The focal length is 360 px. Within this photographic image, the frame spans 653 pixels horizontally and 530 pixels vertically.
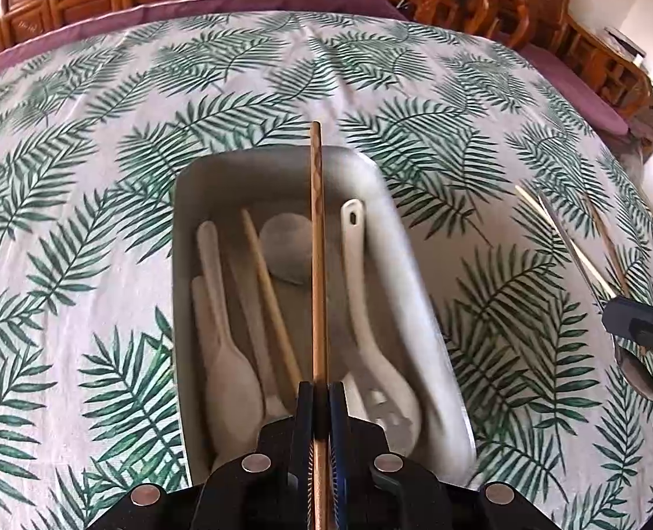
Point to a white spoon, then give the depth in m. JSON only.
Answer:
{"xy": [356, 289], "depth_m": 0.223}

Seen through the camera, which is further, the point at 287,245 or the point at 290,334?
the point at 287,245

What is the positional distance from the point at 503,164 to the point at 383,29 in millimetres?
345

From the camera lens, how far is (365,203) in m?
0.23

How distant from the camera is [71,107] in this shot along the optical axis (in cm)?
30.6

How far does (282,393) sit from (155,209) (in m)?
0.16

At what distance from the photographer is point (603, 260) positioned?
0.30 metres

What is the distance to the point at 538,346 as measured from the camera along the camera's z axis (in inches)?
9.03

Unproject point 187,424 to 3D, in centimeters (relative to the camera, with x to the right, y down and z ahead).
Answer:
(-5.8, 6.5, 12.9)

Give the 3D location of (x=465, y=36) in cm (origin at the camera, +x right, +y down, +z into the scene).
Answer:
(27.4, -46.3, 56.9)

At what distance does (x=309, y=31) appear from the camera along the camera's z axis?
1.487 feet

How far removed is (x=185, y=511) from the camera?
2.34 inches

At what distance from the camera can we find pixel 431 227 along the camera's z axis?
0.888 ft

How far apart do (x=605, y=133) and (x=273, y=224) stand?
4.077 feet

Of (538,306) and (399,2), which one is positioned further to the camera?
(399,2)

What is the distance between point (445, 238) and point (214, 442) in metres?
0.21

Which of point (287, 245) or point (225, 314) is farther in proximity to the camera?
point (287, 245)

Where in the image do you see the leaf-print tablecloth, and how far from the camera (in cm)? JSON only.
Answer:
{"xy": [31, 258], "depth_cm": 20.4}

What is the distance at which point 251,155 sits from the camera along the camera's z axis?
0.21 m
